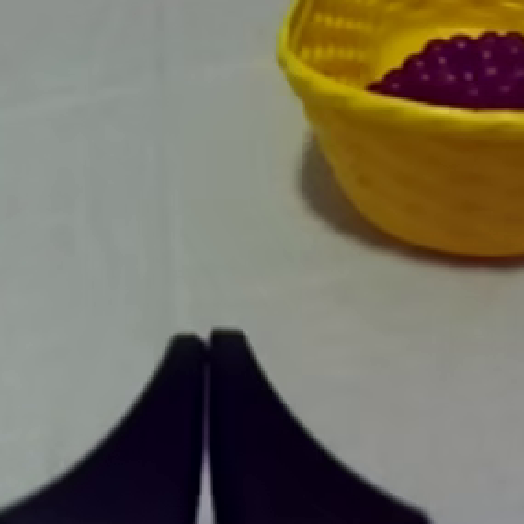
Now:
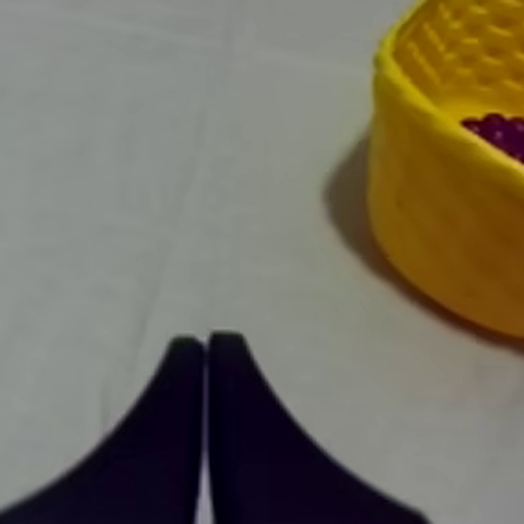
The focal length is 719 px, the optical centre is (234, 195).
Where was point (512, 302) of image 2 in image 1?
[507, 227]
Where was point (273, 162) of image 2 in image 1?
[240, 178]
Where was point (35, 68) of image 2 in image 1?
out of view
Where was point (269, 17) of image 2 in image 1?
[193, 31]
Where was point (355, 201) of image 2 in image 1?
[331, 182]
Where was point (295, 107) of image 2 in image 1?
[245, 112]
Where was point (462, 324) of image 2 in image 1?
[473, 262]
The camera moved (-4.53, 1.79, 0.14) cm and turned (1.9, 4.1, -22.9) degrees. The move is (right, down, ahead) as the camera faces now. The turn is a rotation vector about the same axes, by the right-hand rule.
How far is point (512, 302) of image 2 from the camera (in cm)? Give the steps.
Same point in image 1: (507, 227)
Lens distortion: too large to triangulate
Depth by eye ≈ 31.8 cm
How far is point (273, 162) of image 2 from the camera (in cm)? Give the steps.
Same point in image 1: (240, 178)
Lens distortion: small
With the camera's turn undone = (240, 178) rotated by (-1.9, -4.1, 22.9) degrees = (191, 195)
Parallax in x = 191 − 273 = -82 px
Pixels from centre = 191 − 234 = -43 px
Depth = (focal length × move right − pixels from centre × move ahead) / parallax = (719 × (-4.53) − (-43) × 0.14) / (-82) = (-3257.07 − (-6.02)) / (-82) = -3251.05 / (-82) = 39.6 cm
